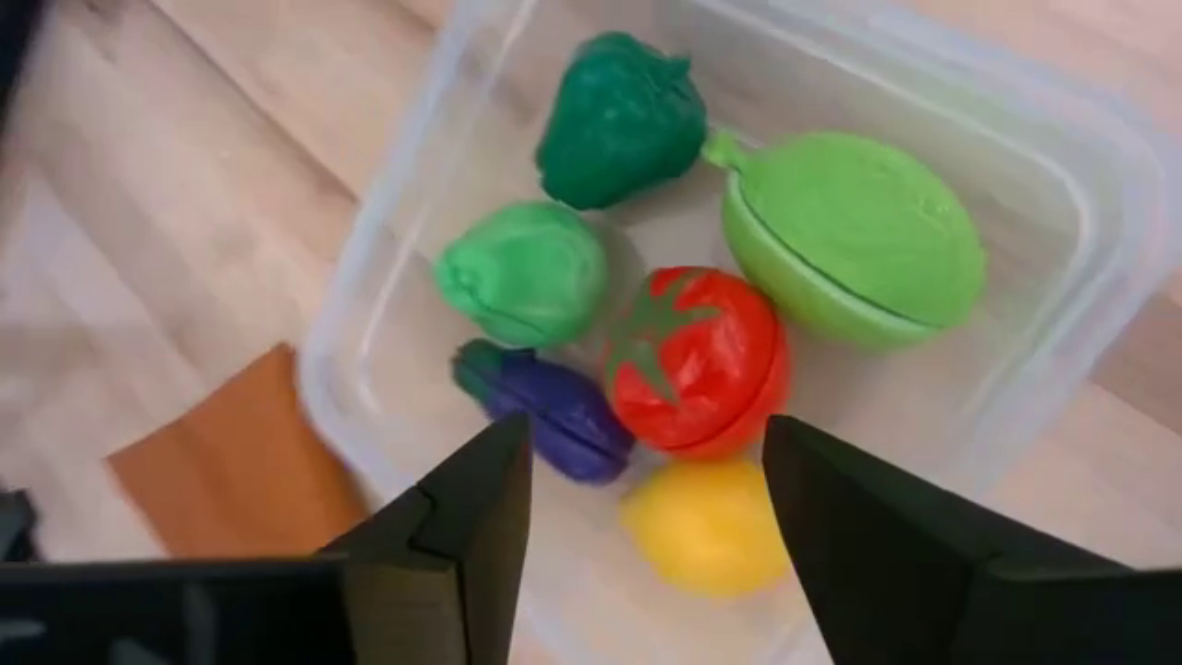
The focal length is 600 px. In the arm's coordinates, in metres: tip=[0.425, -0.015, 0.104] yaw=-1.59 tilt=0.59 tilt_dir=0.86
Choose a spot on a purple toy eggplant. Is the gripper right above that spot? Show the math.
Purple toy eggplant: pixel (514, 381)
Spot straight below the gripper: (714, 414)
Error right in the picture ≈ -0.072 m
Error up in the picture ≈ 0.005 m
Picture right, in the arm's axes = (cos(yaw), sin(yaw)) = (cos(-1.59), sin(-1.59)) = (-0.019, -1.000)
Picture up, in the arm's axes = (-sin(yaw), cos(yaw)) = (1.000, -0.019)
Move = error right · picture right + error up · picture up = -0.072 · (-0.019, -1.000) + 0.005 · (1.000, -0.019) = (0.006, 0.072) m
New position = tip + move = (0.425, -0.015) + (0.006, 0.072) = (0.431, 0.057) m
Distance to move = √(0.006² + 0.072²) = 0.072 m
Lined up (within 0.02 m)? 0.072 ≥ 0.02, so no
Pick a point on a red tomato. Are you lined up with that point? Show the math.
Red tomato: pixel (695, 372)
Spot straight below the gripper: (714, 414)
Error right in the picture ≈ -0.005 m
Error up in the picture ≈ 0.011 m
Picture right, in the arm's axes = (cos(yaw), sin(yaw)) = (cos(-1.59), sin(-1.59)) = (-0.019, -1.000)
Picture up, in the arm's axes = (-sin(yaw), cos(yaw)) = (1.000, -0.019)
Move = error right · picture right + error up · picture up = -0.005 · (-0.019, -1.000) + 0.011 · (1.000, -0.019) = (0.011, 0.005) m
New position = tip + move = (0.425, -0.015) + (0.011, 0.005) = (0.436, -0.010) m
Distance to move = √(0.011² + 0.005²) = 0.012 m
Lined up (within 0.02 m)? 0.012 < 0.02, so yes
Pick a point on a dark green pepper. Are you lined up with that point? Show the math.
Dark green pepper: pixel (625, 128)
Spot straight below the gripper: (714, 414)
Error right in the picture ≈ -0.026 m
Error up in the picture ≈ 0.078 m
Picture right, in the arm's axes = (cos(yaw), sin(yaw)) = (cos(-1.59), sin(-1.59)) = (-0.019, -1.000)
Picture up, in the arm's axes = (-sin(yaw), cos(yaw)) = (1.000, -0.019)
Move = error right · picture right + error up · picture up = -0.026 · (-0.019, -1.000) + 0.078 · (1.000, -0.019) = (0.078, 0.025) m
New position = tip + move = (0.425, -0.015) + (0.078, 0.025) = (0.503, 0.010) m
Distance to move = √(0.078² + 0.025²) = 0.082 m
Lined up (within 0.02 m)? 0.082 ≥ 0.02, so no
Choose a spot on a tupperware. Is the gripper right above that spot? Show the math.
Tupperware: pixel (1053, 159)
Spot straight below the gripper: (714, 414)
Error right in the picture ≈ 0.080 m
Error up in the picture ≈ 0.070 m
Picture right, in the arm's axes = (cos(yaw), sin(yaw)) = (cos(-1.59), sin(-1.59)) = (-0.019, -1.000)
Picture up, in the arm's axes = (-sin(yaw), cos(yaw)) = (1.000, -0.019)
Move = error right · picture right + error up · picture up = 0.080 · (-0.019, -1.000) + 0.070 · (1.000, -0.019) = (0.068, -0.081) m
New position = tip + move = (0.425, -0.015) + (0.068, -0.081) = (0.493, -0.096) m
Distance to move = √(0.068² + (-0.081)²) = 0.106 m
Lined up (within 0.02 m)? 0.106 ≥ 0.02, so no
